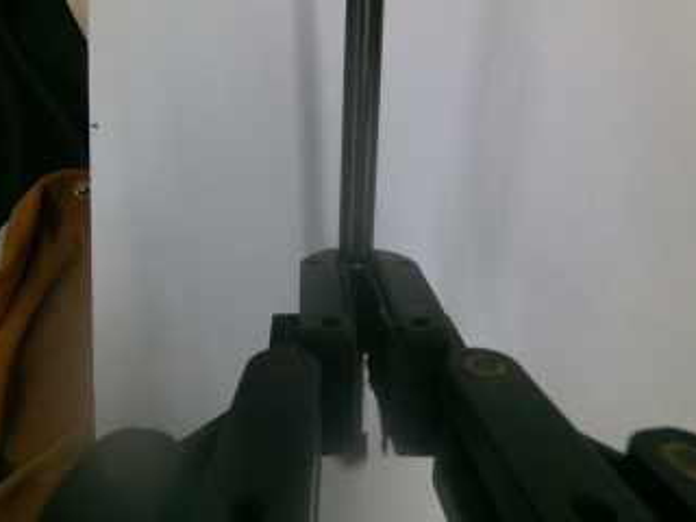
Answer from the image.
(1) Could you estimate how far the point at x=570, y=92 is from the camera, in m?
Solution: The z-distance from the camera to the point at x=570, y=92 is 0.157 m.
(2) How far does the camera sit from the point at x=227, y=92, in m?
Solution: The depth of the point at x=227, y=92 is 0.160 m.
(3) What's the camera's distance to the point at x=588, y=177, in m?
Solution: The point at x=588, y=177 lies at roughly 0.158 m from the camera.
